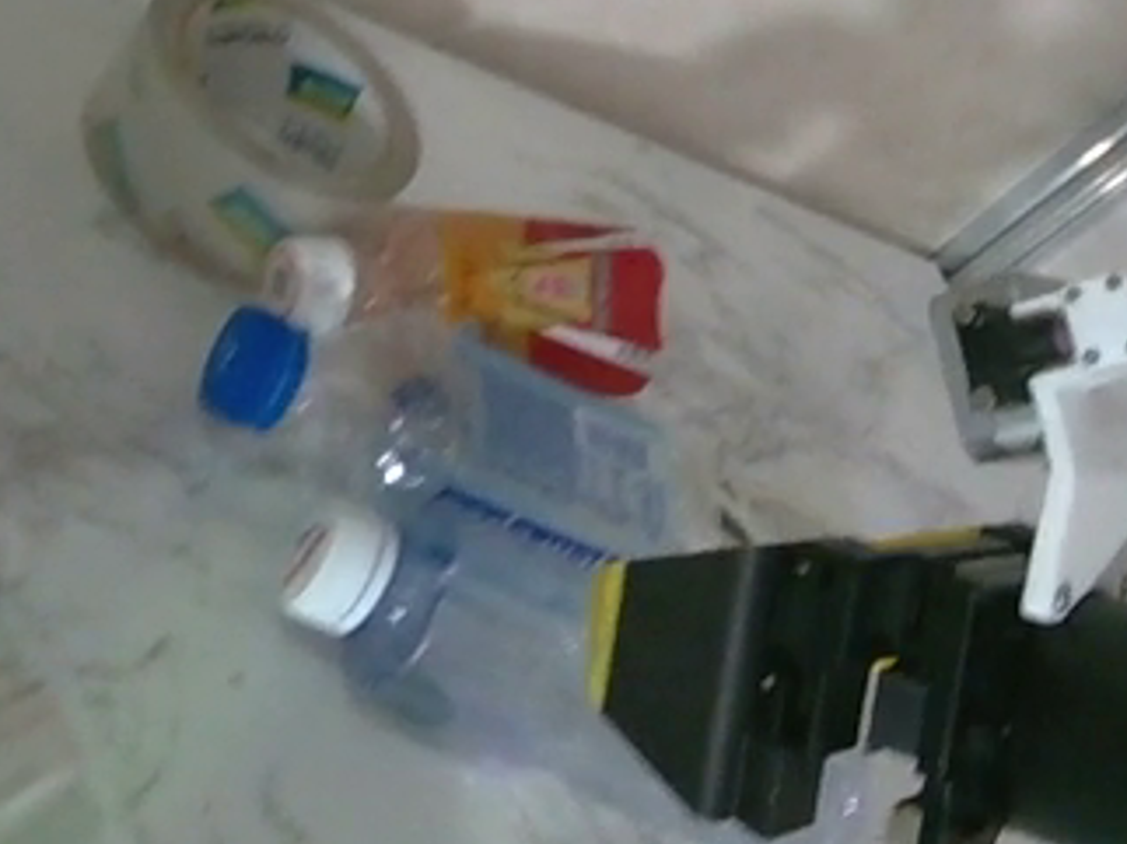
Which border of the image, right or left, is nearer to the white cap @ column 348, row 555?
left
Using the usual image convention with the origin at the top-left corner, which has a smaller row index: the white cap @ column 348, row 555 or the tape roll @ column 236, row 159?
the tape roll
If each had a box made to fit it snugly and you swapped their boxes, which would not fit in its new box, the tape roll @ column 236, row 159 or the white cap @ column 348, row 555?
the tape roll
